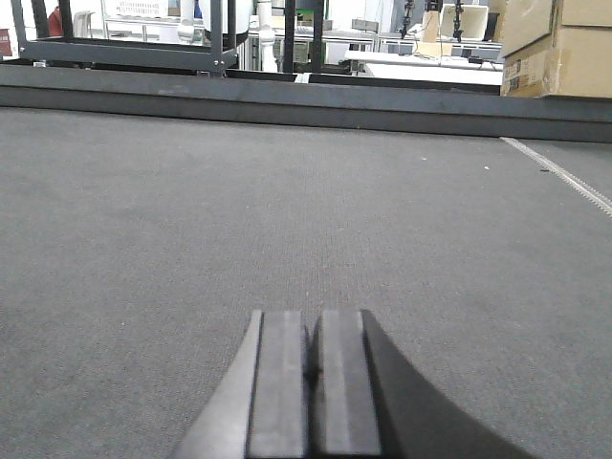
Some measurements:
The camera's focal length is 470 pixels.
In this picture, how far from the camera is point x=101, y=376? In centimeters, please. 29.7
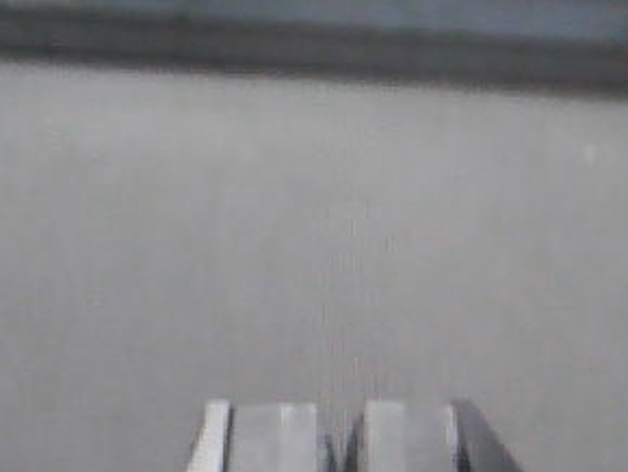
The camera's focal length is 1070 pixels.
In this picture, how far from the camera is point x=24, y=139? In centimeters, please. 74.7
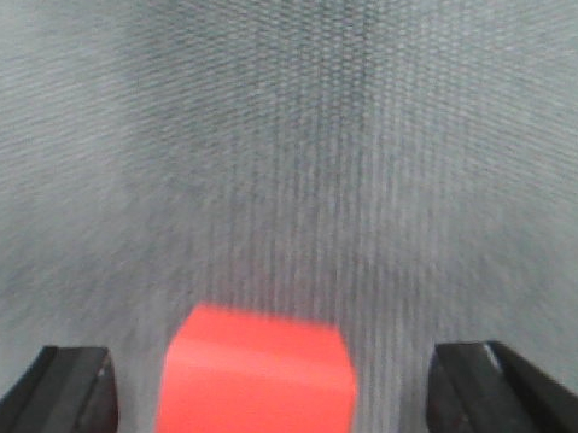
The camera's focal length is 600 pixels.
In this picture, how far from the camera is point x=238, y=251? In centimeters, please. 13.1
